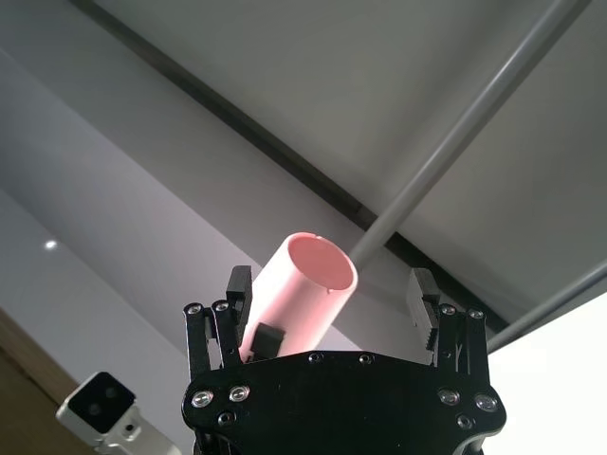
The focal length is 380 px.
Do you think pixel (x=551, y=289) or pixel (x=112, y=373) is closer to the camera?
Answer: pixel (x=551, y=289)
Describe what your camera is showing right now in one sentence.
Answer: A black two-fingered gripper is open in front of a pink, cup-like cylinder, with grey poles and pale grey surfaces behind it and a white device with a black face at the lower left.
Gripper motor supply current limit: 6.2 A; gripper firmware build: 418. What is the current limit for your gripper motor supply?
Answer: 6.2 A
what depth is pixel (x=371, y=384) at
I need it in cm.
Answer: 10.8 centimetres
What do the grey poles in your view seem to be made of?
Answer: They look like metal.
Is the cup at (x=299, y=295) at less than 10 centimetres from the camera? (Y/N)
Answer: N
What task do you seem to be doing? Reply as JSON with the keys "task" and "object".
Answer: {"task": "apparently grasping or handling an object", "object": "pink cup-like cylinder"}
